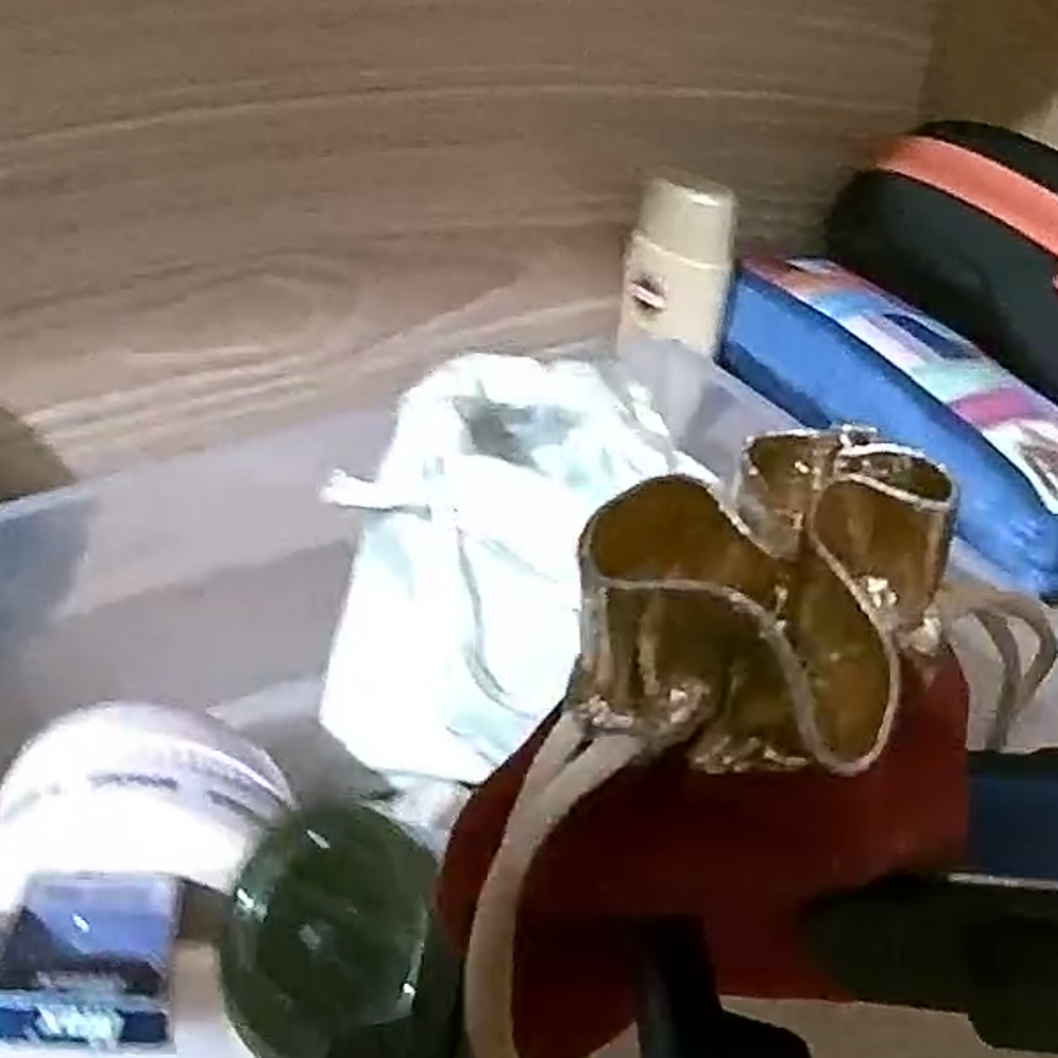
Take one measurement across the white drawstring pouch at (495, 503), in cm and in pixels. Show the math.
Actual size ≈ 10.0 cm
Endpoints: (347, 750), (581, 361)
Apparent size = sqrt((581 - 347)^2 + (750 - 361)^2) = 454 px
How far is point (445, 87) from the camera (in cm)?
31.2
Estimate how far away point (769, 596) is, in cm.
10.1
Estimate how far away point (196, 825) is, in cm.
17.3
